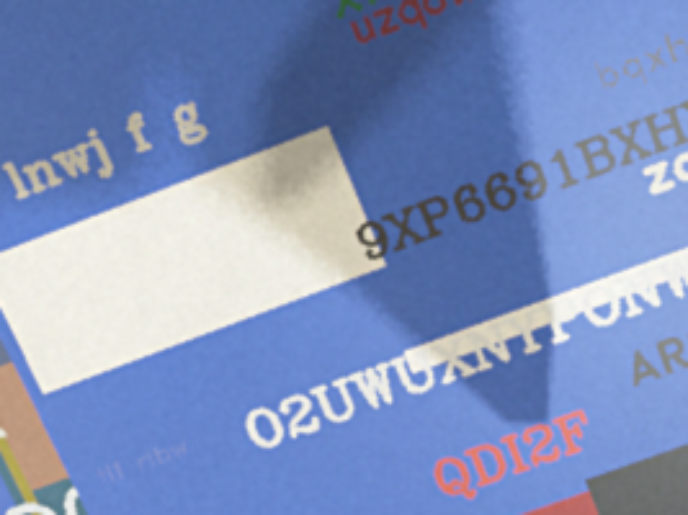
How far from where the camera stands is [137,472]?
0.617 feet

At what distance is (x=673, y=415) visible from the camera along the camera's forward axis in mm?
183

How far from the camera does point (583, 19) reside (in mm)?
168

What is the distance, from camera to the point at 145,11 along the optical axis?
17.0cm

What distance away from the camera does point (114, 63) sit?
0.565ft
